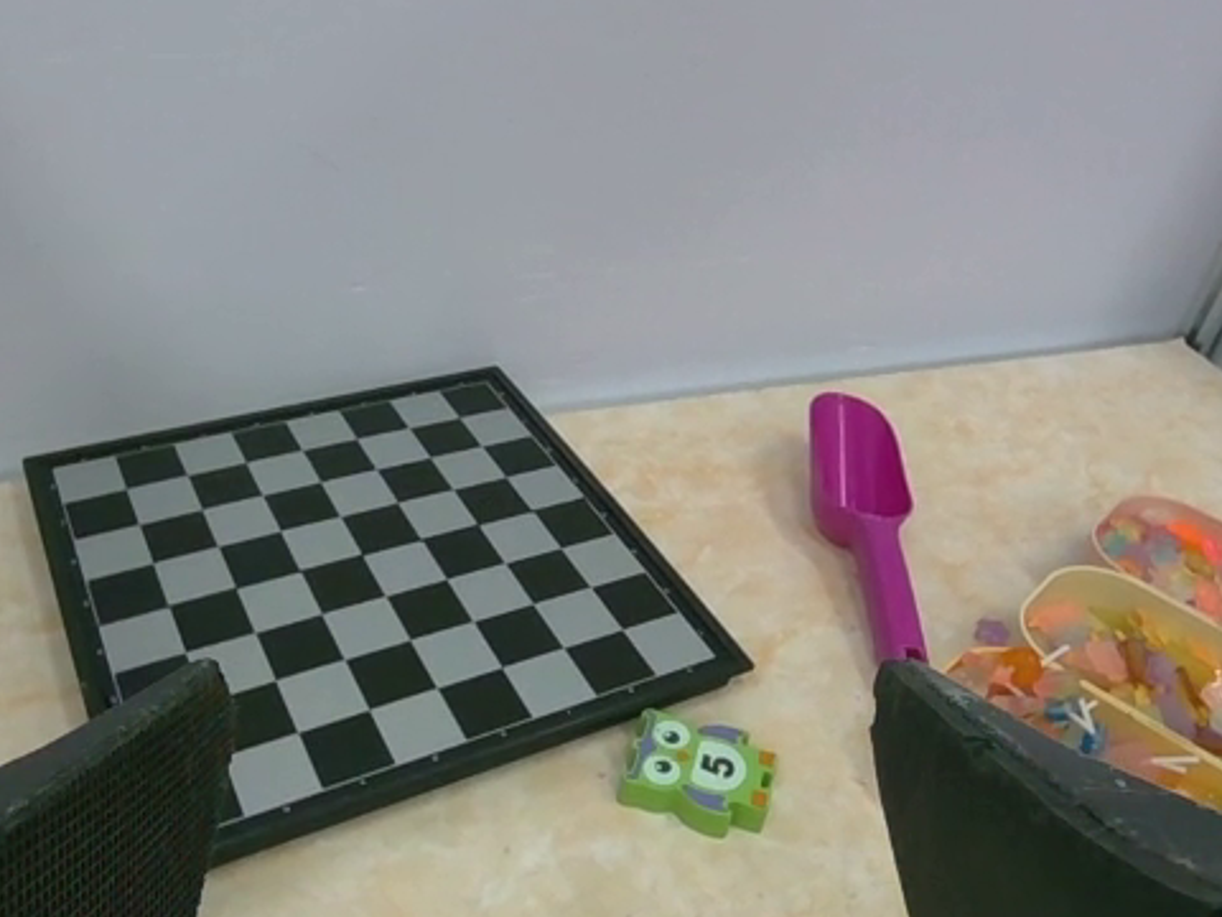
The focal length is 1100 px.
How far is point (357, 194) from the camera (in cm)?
66.5
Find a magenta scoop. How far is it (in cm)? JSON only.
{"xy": [861, 482], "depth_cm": 68.8}
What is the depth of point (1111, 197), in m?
0.85
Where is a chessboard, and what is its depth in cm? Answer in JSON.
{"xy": [372, 546], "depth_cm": 62.4}
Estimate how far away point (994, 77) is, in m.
0.75
